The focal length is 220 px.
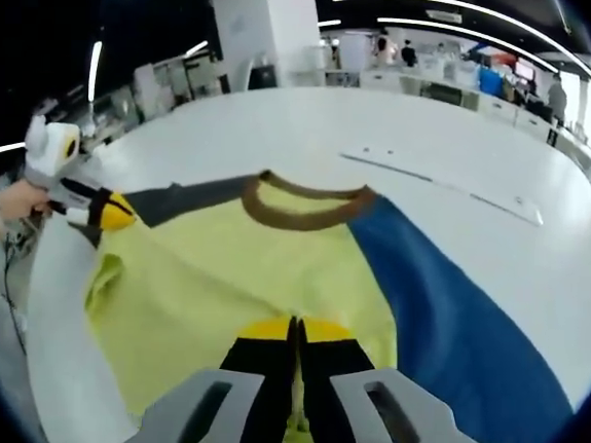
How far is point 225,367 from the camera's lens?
65 mm

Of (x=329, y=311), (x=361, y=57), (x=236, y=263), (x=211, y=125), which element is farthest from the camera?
(x=361, y=57)

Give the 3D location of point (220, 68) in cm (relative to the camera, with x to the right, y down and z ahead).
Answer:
(-117.2, -238.2, 263.7)

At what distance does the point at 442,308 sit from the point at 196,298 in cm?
17.1

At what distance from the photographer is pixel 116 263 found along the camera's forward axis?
170 mm

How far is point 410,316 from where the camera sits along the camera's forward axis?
0.110 m

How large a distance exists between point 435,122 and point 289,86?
98.43 inches

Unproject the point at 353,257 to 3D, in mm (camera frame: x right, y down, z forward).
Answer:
(42, 26, 154)

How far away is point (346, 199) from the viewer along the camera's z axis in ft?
0.670

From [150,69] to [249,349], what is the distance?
24.744 ft

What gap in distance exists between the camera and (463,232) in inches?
6.09

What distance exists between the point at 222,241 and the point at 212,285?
4.6 centimetres

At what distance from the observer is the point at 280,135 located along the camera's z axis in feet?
1.233

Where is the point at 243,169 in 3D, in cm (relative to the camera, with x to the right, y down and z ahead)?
(-7.3, -7.3, 29.2)

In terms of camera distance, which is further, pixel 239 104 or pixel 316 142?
pixel 239 104

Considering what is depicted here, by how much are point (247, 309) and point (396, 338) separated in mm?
95

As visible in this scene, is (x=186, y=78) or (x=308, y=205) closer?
(x=308, y=205)

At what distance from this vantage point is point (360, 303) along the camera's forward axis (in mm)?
125

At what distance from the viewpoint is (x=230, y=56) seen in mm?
2371

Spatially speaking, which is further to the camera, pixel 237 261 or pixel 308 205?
pixel 308 205

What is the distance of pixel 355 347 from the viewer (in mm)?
77

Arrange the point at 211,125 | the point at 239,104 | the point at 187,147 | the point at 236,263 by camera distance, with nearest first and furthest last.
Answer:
the point at 236,263
the point at 187,147
the point at 211,125
the point at 239,104

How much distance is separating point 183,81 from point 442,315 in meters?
7.885
